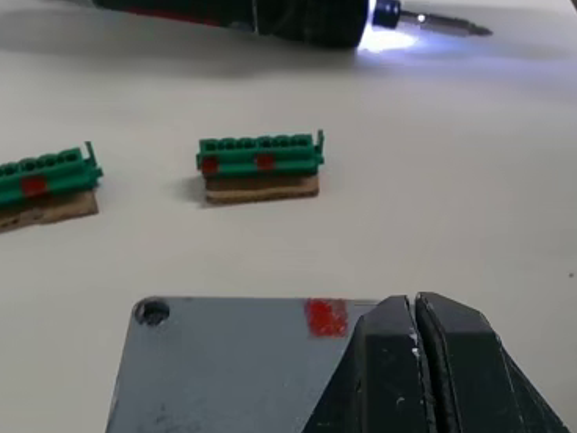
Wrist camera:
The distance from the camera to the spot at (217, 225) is 0.224 m.
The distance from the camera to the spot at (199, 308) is 0.137 m.
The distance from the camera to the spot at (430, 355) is 0.072 m.
